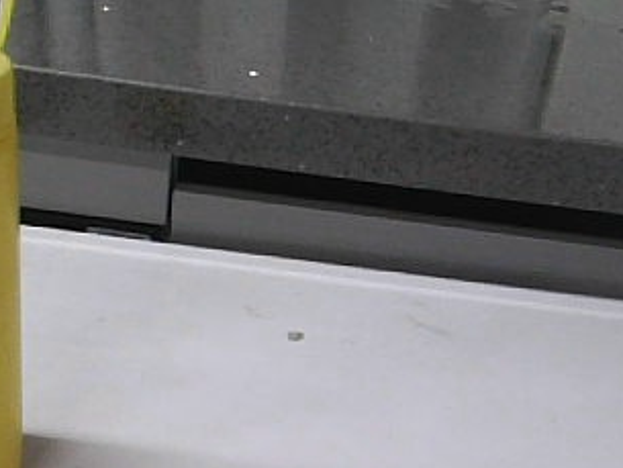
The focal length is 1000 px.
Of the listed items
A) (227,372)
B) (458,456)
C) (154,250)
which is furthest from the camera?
(154,250)

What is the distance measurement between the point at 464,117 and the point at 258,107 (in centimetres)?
11.4

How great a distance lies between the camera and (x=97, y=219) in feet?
1.972

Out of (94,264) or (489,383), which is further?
(94,264)

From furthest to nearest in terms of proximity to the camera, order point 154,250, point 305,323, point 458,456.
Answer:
point 154,250 → point 305,323 → point 458,456

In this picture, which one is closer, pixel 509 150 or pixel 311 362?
pixel 311 362

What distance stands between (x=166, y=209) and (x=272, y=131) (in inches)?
3.45

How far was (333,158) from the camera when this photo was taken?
56.0 cm

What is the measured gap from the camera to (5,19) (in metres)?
0.366

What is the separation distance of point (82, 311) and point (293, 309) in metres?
0.111

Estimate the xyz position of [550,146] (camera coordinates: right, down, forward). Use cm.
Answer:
(12.8, -4.7, 55.2)

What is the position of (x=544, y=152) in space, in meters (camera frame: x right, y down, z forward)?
(0.125, -0.043, 0.553)

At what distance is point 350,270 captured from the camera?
58.8cm

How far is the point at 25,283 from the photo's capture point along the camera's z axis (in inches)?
20.67

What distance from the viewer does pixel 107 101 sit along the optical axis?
0.552 meters

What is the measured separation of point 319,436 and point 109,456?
9.2 cm

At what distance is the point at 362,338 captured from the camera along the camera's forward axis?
0.517 metres

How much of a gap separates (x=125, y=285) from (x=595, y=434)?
25.1 cm

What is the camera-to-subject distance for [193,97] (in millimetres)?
549

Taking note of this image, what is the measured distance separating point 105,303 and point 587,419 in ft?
0.805

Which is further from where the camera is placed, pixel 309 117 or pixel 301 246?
pixel 301 246

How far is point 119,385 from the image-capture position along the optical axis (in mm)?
450

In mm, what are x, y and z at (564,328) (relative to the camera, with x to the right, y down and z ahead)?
(138, 51, 554)
